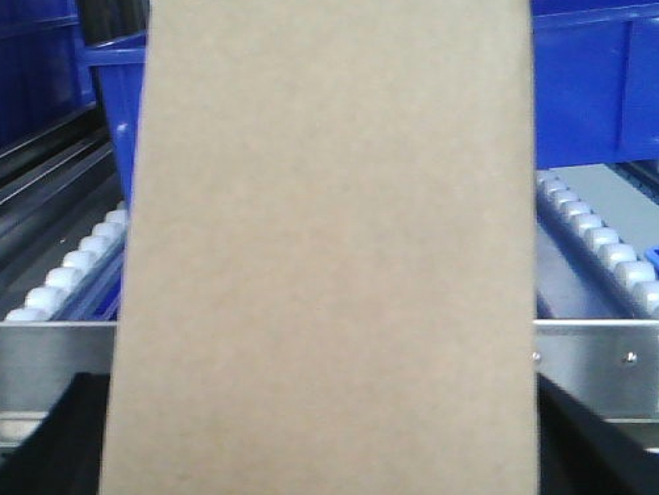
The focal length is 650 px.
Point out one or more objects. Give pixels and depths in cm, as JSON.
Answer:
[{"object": "cardboard box", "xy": [323, 259], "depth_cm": 8.1}]

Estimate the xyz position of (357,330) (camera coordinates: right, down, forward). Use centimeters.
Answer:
(0.3, 1.0, 8.0)

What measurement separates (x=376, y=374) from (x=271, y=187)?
0.027 metres

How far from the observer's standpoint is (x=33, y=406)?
457 millimetres

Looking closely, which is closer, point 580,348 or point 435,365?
point 435,365

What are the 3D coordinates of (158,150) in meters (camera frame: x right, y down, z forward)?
(-0.022, -0.013, 0.083)

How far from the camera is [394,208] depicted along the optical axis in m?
0.081

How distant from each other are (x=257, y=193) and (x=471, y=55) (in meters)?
0.033

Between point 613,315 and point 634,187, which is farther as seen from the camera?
point 634,187

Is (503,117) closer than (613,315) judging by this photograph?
Yes

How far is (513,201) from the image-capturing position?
0.083m

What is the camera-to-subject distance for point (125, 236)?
652 millimetres

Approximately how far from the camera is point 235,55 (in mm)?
84

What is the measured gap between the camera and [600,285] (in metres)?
0.575

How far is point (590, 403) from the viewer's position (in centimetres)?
43.7

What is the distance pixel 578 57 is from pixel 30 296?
0.599 metres

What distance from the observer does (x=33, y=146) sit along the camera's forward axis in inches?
33.46

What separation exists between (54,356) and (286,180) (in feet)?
1.335
